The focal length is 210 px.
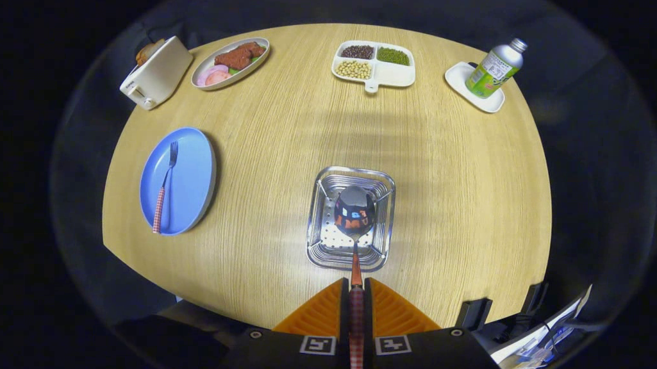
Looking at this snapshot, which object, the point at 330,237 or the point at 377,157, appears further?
the point at 377,157

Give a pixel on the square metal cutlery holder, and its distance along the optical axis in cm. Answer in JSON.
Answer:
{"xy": [320, 248], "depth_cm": 26.8}

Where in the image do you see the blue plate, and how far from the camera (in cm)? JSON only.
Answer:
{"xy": [195, 168], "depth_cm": 31.3}

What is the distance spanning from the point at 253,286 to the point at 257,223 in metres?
0.112

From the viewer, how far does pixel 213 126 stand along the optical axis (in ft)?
1.122

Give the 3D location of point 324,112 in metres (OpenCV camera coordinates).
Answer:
(-0.010, -0.134, 0.324)

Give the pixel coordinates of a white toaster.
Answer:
(156, 72)

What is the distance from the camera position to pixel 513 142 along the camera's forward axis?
27.6 cm

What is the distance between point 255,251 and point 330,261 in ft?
0.365

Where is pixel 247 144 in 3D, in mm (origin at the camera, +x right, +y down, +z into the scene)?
(-135, -76, 324)

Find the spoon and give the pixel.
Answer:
(355,212)

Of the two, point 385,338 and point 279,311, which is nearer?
point 385,338

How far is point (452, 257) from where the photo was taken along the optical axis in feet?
0.804

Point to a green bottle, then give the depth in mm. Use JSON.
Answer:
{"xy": [493, 69], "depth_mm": 217}

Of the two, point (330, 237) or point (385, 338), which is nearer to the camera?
point (385, 338)

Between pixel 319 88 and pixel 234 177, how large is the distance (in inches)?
8.85

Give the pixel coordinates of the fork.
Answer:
[162,191]

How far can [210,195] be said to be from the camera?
0.289m

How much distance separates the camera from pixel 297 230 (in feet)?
0.922

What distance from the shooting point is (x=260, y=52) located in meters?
0.367

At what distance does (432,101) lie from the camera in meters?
0.310

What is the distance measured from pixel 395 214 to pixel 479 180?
0.502 feet

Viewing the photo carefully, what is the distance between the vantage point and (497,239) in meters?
0.240
